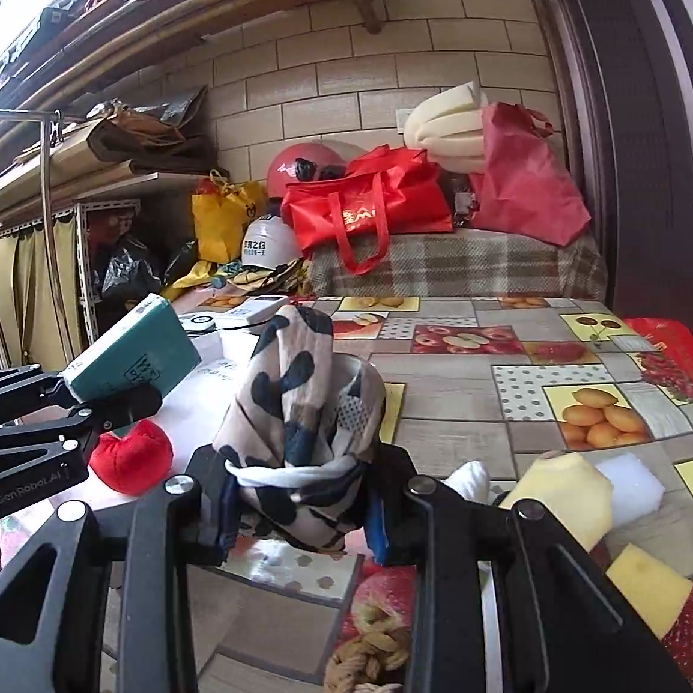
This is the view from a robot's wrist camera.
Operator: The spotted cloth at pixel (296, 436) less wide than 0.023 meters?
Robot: No
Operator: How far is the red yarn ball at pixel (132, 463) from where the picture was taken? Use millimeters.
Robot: Depth: 226 millimeters.
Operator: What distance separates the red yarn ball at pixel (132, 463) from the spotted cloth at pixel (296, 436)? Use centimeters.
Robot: About 20.0 centimeters.
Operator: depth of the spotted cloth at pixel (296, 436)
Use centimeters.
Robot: Somewhere near 8.2 centimeters.
